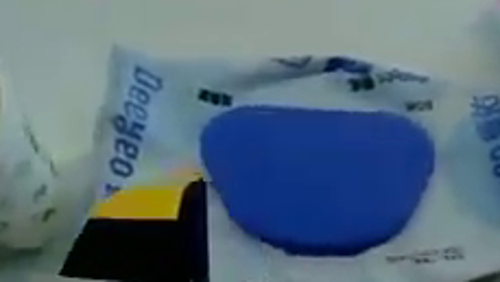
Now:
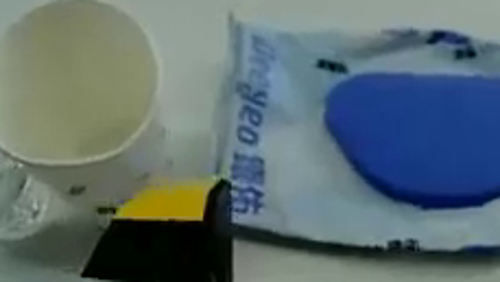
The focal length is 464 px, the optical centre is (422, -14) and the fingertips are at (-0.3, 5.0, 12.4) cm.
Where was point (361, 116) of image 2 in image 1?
[236, 154]
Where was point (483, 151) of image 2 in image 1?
[363, 196]
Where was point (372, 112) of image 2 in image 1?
[248, 149]
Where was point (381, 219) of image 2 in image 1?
[245, 262]
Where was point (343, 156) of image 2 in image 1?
[216, 194]
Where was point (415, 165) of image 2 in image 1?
[287, 207]
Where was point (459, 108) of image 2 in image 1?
[342, 146]
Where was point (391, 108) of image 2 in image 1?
[270, 145]
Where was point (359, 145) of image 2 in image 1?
[230, 184]
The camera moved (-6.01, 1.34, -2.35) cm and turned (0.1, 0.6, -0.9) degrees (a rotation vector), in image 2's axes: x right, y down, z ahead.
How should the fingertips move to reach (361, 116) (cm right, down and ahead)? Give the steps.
In image 1: (236, 154)
Lens distortion: too large to triangulate
Estimated depth ≈ 21.2 cm
Right of the camera ≈ -2.9 cm
Down from the camera ≈ 6.2 cm
Offset = (right, down, depth) − fingertips = (-2.9, 6.2, 21.2) − (-0.3, 5.0, 12.4) = (-2.6, 1.2, 8.8) cm
Is that point where the fingertips would close? no
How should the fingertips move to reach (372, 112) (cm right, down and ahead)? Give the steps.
In image 1: (248, 149)
Lens distortion: too large to triangulate
Estimated depth ≈ 21.6 cm
Right of the camera ≈ -2.4 cm
Down from the camera ≈ 6.0 cm
Offset = (right, down, depth) − fingertips = (-2.4, 6.0, 21.6) − (-0.3, 5.0, 12.4) = (-2.1, 1.0, 9.2) cm
Is that point where the fingertips would close? no
